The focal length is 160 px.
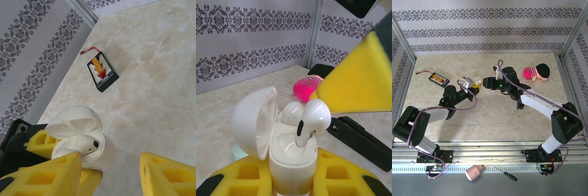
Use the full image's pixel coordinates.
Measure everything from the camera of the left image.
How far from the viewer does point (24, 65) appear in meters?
0.62

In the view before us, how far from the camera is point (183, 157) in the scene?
246 millimetres

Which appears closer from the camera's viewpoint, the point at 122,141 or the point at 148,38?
the point at 122,141

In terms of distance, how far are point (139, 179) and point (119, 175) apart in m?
0.04

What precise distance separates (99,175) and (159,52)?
34.4 centimetres

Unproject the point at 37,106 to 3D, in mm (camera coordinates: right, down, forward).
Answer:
(-247, 36, 674)

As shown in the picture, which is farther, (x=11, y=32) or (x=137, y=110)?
(x=11, y=32)

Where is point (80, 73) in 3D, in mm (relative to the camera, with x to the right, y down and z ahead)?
(-64, -91, 591)

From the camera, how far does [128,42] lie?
481 mm

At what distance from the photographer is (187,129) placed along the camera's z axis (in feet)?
0.86

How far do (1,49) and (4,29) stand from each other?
2.50 inches

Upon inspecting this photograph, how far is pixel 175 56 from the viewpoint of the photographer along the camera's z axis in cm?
34.4

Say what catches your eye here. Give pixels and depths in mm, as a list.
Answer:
- case [101, 149]: 105 mm

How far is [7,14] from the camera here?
1.826 ft

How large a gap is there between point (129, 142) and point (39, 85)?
471 millimetres

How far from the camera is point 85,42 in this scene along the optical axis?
0.68m

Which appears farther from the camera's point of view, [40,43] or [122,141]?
[40,43]

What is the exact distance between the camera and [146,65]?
1.280 ft
